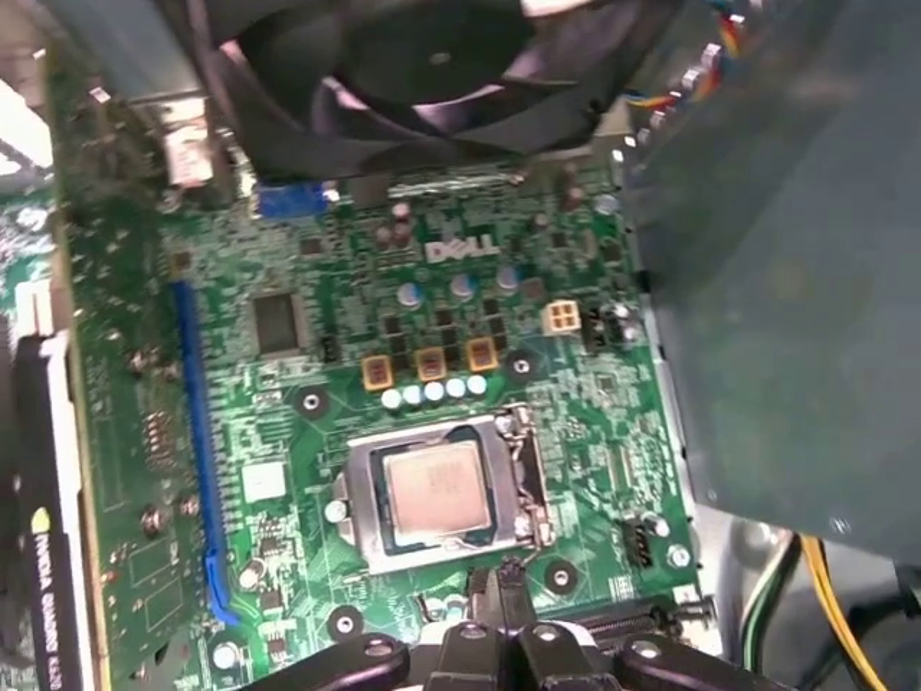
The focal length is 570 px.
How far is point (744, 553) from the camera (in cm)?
21.6
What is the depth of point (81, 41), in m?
0.137
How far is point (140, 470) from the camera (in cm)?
14.3
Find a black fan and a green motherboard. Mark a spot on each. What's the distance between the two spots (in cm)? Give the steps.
Black fan: pixel (331, 89), depth ≈ 13.3 cm
Green motherboard: pixel (261, 356), depth ≈ 19.8 cm
Difference across the image ≈ 7.4 cm
Depth difference = 19.8 − 13.3 = 6.5 cm
Straight-line distance = √(difference across the image² + depth difference²) = √(7.4² + 6.5²) = 9.8 cm
